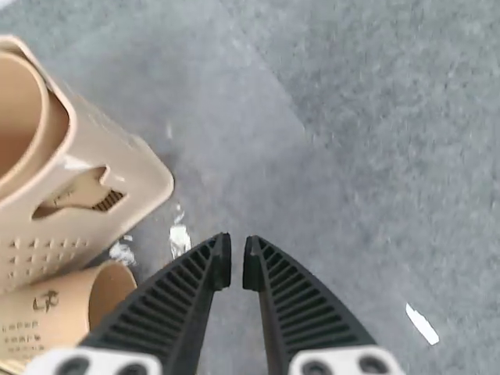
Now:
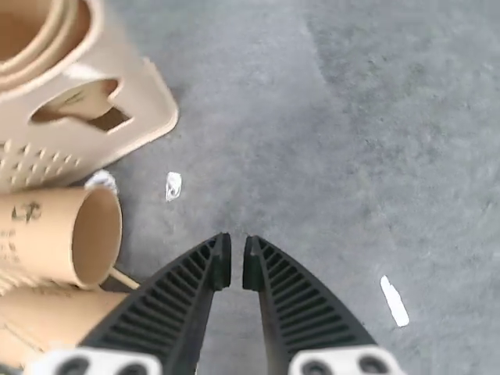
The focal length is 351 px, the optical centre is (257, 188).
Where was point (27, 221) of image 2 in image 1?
[47, 309]
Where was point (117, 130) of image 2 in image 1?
[117, 208]
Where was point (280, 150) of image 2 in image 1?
[274, 194]
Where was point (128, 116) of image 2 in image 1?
[122, 194]
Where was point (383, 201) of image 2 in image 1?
[383, 223]
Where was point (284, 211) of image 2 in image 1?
[289, 251]
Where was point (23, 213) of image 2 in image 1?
[42, 303]
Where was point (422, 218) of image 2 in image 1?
[426, 232]
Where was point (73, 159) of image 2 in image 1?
[83, 242]
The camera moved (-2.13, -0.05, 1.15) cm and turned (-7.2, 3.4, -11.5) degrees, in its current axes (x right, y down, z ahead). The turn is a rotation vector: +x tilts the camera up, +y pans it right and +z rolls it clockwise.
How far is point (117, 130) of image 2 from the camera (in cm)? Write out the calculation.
Match in image 1: (117, 208)
Lens distortion: small
Corrected for the turn = (117, 208) rotated by (7.2, -3.4, 11.5) degrees = (95, 133)
Parallax in x = 95 - 117 = -22 px
Pixels from centre = 95 - 257 = -162 px
Depth = (focal length × move right - pixels from centre × move ahead) / parallax = (351 × (-2.13) - (-162) × 1.15) / (-22) = (-747.63 - (-186.3)) / (-22) = -561.33 / (-22) = 25.5 cm
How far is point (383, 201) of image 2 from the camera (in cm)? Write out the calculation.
Match in image 1: (383, 223)
Lens distortion: small
Corrected for the turn = (383, 223) rotated by (7.2, -3.4, 11.5) degrees = (354, 200)
Parallax in x = 354 - 383 = -29 px
Pixels from centre = 354 - 257 = 97 px
Depth = (focal length × move right - pixels from centre × move ahead) / parallax = (351 × (-2.13) - 97 × 1.15) / (-29) = (-747.63 - 111.55) / (-29) = -859.18 / (-29) = 29.6 cm
